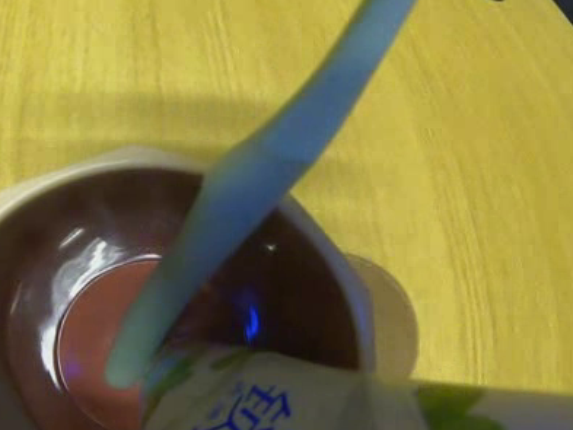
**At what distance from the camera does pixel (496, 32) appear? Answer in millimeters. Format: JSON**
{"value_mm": 338}

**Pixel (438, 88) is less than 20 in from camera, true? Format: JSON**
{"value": true}

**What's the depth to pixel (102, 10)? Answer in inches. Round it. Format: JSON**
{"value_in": 10}

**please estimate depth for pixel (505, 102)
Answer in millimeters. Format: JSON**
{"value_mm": 312}

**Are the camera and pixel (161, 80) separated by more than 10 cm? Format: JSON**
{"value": true}

